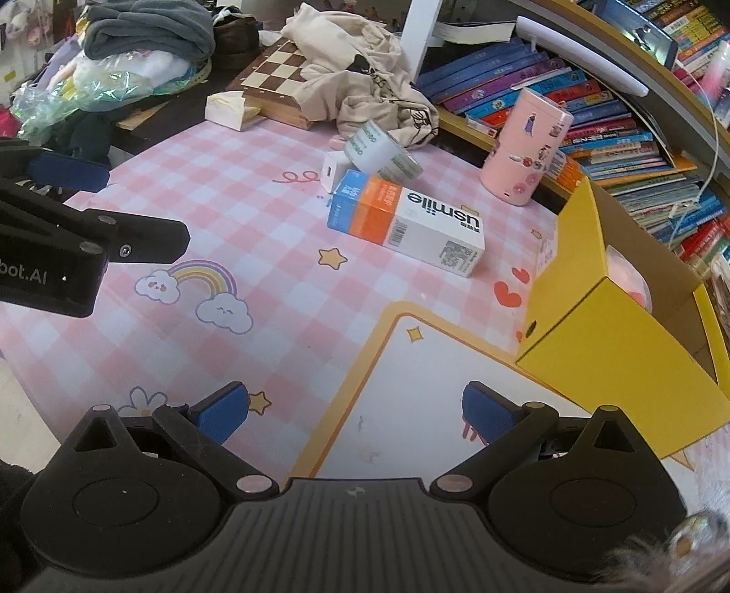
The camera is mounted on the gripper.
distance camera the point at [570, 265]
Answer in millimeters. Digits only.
256
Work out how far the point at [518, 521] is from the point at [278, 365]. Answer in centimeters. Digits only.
20.4
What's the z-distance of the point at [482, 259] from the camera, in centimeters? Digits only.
35.2
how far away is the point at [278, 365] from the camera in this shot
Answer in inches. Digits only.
9.1
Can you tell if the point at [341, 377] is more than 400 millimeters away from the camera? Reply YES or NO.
NO.
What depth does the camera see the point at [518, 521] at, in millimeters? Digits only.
43
